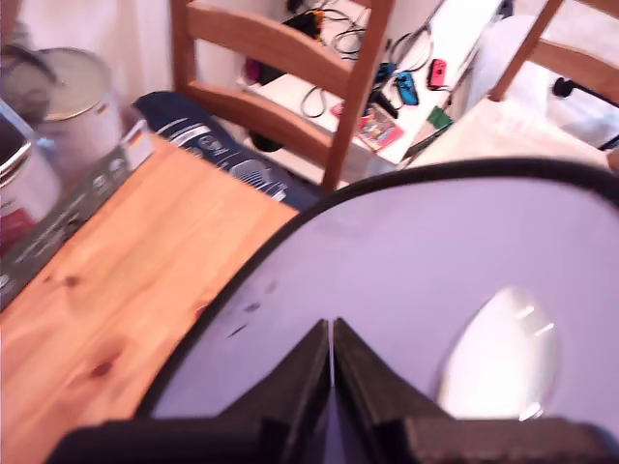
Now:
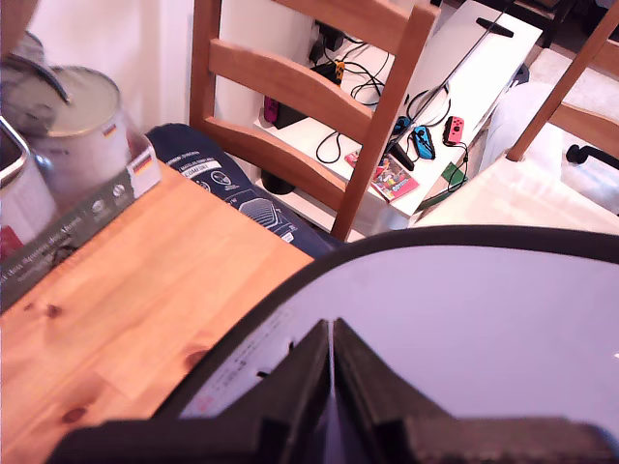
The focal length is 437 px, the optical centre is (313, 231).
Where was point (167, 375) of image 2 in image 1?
[181, 328]
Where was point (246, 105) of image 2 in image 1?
[228, 65]
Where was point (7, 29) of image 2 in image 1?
[0, 28]
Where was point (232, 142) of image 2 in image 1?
[217, 105]
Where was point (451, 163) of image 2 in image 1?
[436, 107]
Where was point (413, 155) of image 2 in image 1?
[397, 102]
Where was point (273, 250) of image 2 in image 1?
[266, 210]
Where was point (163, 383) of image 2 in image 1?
[179, 335]
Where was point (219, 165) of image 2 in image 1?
[207, 130]
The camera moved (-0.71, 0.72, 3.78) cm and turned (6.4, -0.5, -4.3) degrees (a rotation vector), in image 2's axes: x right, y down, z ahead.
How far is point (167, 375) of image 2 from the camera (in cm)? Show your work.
Match in image 1: (181, 328)
Lens distortion: small
Without the rotation = (181, 328) rotated by (-6.4, 0.5, 4.3) degrees = (172, 370)
Parallax in x = 172 - 167 = 5 px, too small to triangulate
Estimated depth ≈ 39.2 cm
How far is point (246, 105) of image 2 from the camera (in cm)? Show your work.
Match in image 1: (228, 65)
Lens distortion: small
Without the rotation = (228, 65) rotated by (-6.4, 0.5, 4.3) degrees = (245, 114)
Parallax in y = 114 - 105 = 9 px, too small to triangulate
Estimated depth ≈ 104.8 cm
